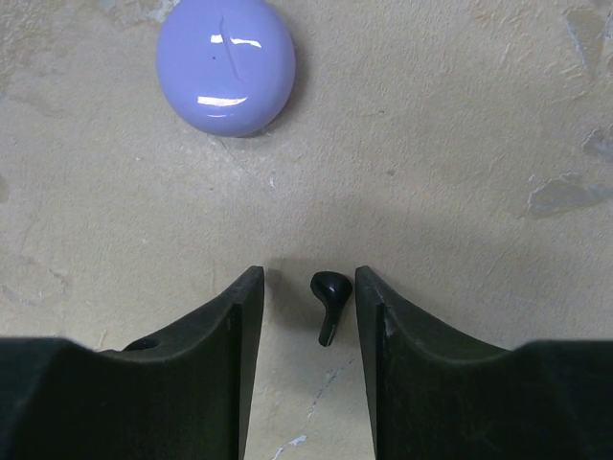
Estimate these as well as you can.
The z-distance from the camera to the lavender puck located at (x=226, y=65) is 12.3cm.
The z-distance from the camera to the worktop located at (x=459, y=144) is 13.8cm.
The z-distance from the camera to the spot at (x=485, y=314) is 14.9cm.
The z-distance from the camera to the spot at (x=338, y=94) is 14.0cm.
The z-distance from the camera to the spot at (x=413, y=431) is 6.9cm.
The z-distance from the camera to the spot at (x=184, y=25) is 12.4cm.
